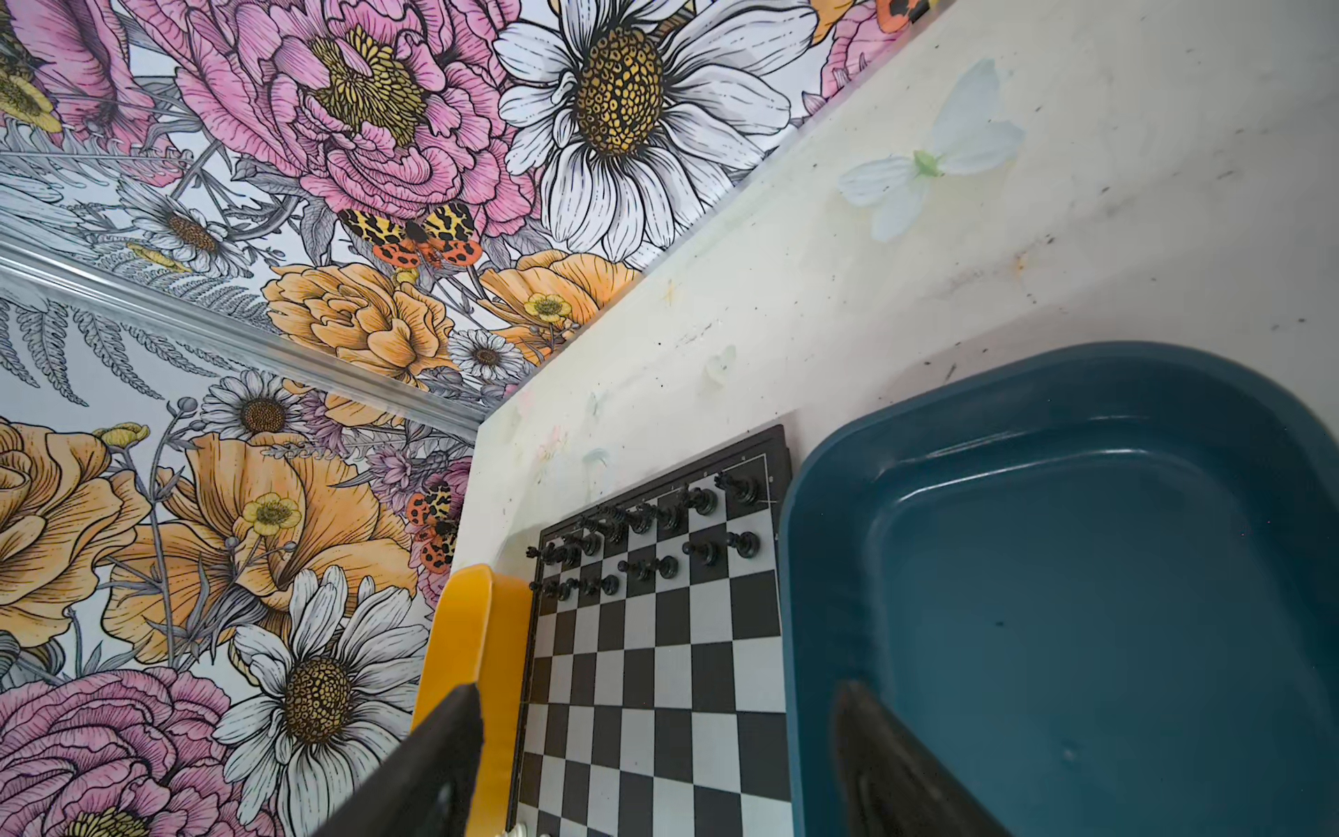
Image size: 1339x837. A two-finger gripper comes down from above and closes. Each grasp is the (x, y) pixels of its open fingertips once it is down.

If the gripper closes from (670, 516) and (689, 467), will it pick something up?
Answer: No

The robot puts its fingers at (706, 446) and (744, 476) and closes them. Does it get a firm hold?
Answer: No

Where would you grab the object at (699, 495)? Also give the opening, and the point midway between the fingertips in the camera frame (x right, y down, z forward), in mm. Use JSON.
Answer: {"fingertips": [[695, 528], [712, 474]], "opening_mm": 37, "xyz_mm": [35, 39, 336]}

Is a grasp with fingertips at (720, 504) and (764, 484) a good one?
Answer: Yes

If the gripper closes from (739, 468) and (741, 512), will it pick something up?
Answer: Yes

